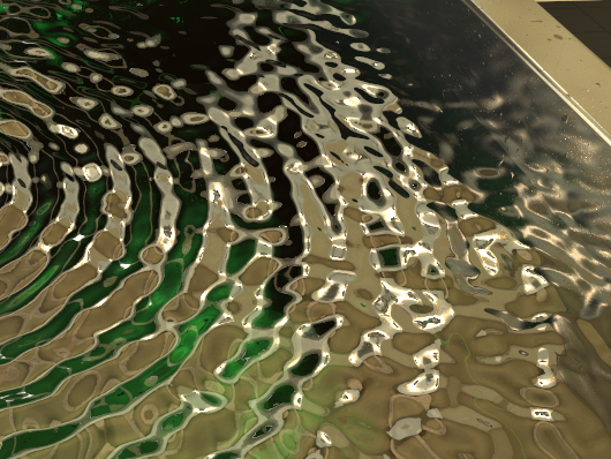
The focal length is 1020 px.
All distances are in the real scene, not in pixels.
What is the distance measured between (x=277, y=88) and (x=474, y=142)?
246 millimetres

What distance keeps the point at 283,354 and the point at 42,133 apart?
0.40 m

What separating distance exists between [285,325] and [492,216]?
1.00ft

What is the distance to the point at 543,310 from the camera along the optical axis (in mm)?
994

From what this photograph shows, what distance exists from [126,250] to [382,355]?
263mm

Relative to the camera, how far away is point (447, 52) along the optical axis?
1316 mm

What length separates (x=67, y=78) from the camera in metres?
1.18

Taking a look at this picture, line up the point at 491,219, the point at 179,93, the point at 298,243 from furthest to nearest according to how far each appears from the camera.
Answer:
the point at 179,93 > the point at 491,219 > the point at 298,243

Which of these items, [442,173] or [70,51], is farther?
[70,51]

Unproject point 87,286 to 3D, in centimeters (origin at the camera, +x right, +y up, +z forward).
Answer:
(-20, -5, 91)

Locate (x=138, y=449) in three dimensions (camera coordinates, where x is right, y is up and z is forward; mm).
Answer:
(-127, -168, 777)

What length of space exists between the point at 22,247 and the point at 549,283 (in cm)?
51

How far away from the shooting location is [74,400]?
807 millimetres

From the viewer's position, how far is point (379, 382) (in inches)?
34.7

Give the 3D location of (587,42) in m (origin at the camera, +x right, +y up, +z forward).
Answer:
(0.82, 0.55, 3.03)

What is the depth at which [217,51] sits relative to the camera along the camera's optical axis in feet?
4.25

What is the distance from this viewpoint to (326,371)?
2.87 ft

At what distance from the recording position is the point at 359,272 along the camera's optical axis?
3.26 feet

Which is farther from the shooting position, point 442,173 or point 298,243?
point 442,173

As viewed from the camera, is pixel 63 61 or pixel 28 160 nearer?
pixel 28 160

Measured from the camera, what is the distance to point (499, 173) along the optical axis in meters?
1.17

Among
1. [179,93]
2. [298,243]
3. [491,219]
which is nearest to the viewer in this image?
[298,243]

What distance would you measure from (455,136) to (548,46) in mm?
146
